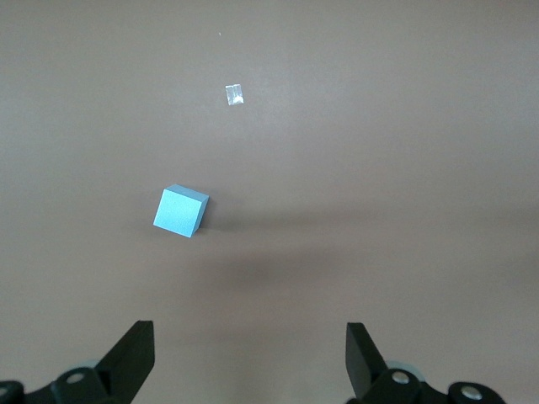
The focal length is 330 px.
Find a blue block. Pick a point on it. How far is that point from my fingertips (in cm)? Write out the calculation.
Where the fingertips would meet: pixel (251, 328), depth ≈ 16.4 cm
Blue block: pixel (181, 212), depth ≈ 50.0 cm
Forward = object depth - fingertip depth = 50.0 - 16.4 = 33.6 cm
Right of the fingertips ≈ -12.9 cm
Down from the fingertips ≈ -5.2 cm
Total distance = √(forward² + right² + down²) = √(33.6² + (-12.9)² + (-5.2)²) = 36.4 cm
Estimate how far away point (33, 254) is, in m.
0.567
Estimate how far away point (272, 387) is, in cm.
62.1
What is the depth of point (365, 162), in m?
0.541
